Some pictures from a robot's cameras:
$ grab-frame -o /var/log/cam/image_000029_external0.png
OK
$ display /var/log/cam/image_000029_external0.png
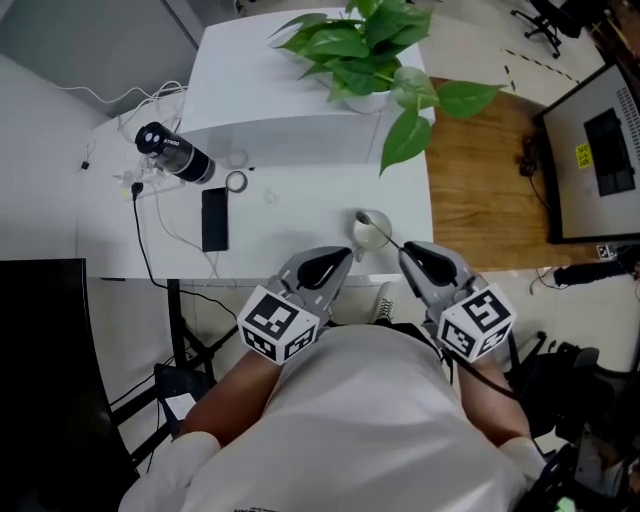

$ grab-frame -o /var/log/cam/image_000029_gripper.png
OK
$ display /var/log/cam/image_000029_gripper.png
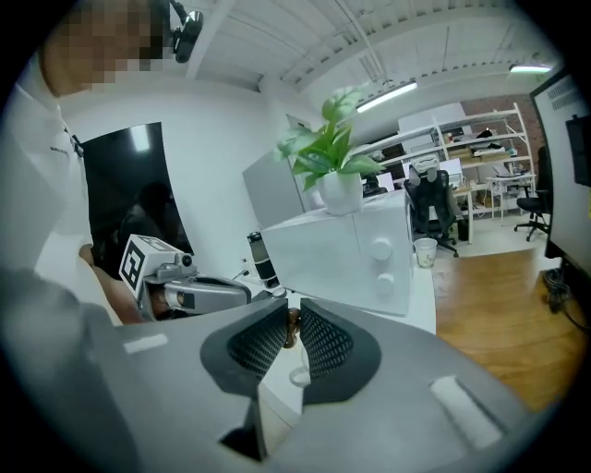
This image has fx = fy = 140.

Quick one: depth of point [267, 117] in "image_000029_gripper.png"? about 1.36 meters
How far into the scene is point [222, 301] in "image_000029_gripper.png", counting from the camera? about 0.15 meters
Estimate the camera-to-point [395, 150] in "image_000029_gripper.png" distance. about 3.57 meters
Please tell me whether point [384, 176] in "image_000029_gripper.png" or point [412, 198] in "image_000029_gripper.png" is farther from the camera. point [384, 176] in "image_000029_gripper.png"
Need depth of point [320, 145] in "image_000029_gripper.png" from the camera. about 0.26 meters
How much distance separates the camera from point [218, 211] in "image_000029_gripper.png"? about 1.00 meters
